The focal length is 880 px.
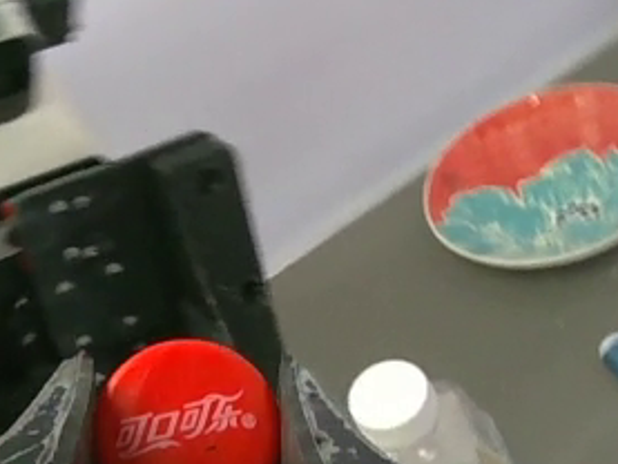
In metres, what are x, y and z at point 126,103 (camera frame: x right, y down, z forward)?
(-0.168, -0.117, 0.792)

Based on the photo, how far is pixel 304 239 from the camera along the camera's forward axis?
91.1 centimetres

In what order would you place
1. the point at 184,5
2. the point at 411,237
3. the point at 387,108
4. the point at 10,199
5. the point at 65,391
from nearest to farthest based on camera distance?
1. the point at 65,391
2. the point at 10,199
3. the point at 184,5
4. the point at 411,237
5. the point at 387,108

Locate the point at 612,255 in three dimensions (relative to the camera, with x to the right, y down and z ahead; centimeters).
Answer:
(23.8, 1.9, 71.8)

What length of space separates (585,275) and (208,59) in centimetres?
37.7

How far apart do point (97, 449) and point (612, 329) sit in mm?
622

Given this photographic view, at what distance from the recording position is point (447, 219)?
0.795 m

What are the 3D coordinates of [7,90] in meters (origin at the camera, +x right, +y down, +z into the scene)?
(-0.073, -0.034, 0.207)

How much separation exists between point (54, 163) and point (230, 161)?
47 millimetres

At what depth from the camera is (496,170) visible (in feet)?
2.706

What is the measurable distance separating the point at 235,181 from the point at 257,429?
0.368ft

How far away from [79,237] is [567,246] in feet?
1.858

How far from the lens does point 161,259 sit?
23.7 cm

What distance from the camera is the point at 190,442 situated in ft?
0.410

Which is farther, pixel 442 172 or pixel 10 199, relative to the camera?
pixel 442 172

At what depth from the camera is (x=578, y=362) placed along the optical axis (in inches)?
26.00

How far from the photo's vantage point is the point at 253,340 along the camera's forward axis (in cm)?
22.9

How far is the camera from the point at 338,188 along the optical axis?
3.066ft

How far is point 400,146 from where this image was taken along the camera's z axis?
943 mm

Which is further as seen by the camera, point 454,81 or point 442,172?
point 454,81

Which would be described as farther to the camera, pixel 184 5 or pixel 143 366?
pixel 184 5

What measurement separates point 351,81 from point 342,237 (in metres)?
0.156

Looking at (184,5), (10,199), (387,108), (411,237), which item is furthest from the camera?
(387,108)
